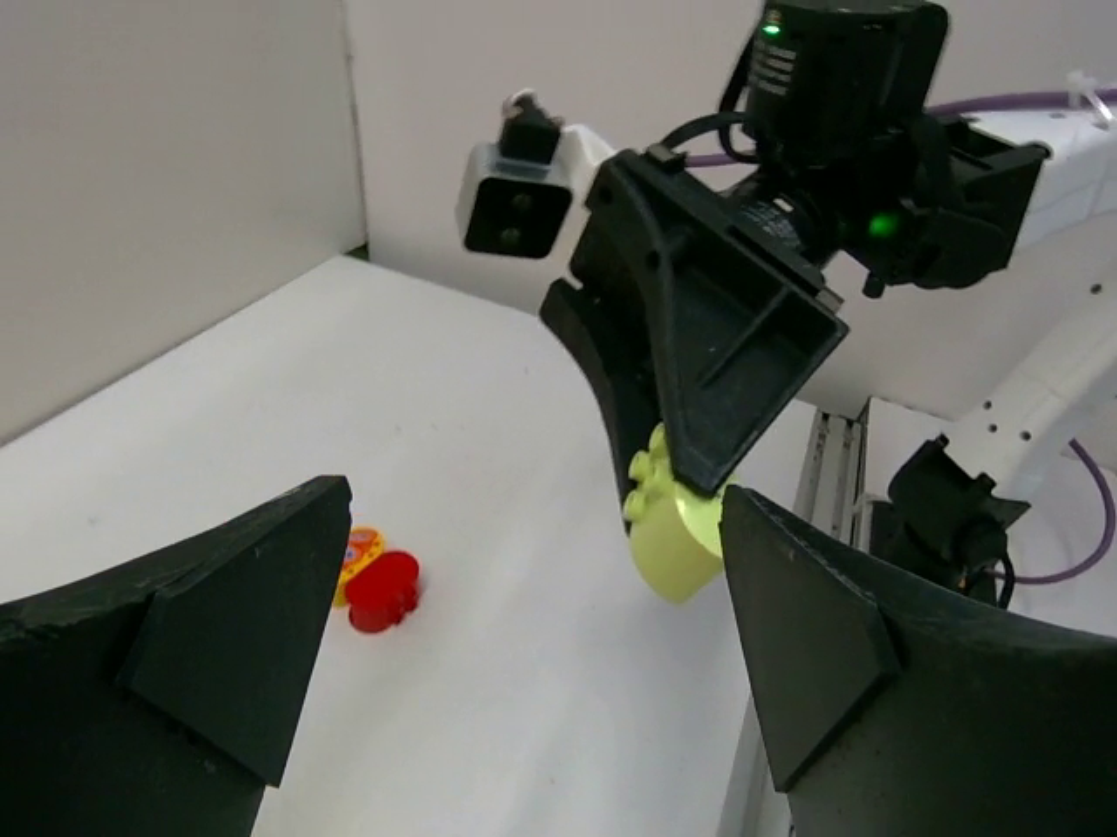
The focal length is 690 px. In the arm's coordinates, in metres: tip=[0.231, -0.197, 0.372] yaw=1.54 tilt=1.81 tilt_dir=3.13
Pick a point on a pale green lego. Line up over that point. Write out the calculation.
Pale green lego: at (672, 532)
Going straight down, the gripper lands: below the image
Gap right in the image ≈ 0.039 m
Gap up in the image ≈ 0.022 m
Image right, in the arm's axes = (cos(yaw), sin(yaw)) = (cos(1.54), sin(1.54)) = (0.031, 1.000)
Image up, in the arm's axes = (-sin(yaw), cos(yaw)) = (-1.000, 0.031)
Move = gap right × image right + gap up × image up = 0.039 × (0.031, 1.000) + 0.022 × (-1.000, 0.031) = (-0.021, 0.040) m
New position = tip + move = (0.231, -0.197) + (-0.021, 0.040) = (0.210, -0.157) m
Length of the move = √((-0.021)² + 0.040²) = 0.045 m
Lined up before moving (within 0.02 m)? 0.045 ≥ 0.02, so no
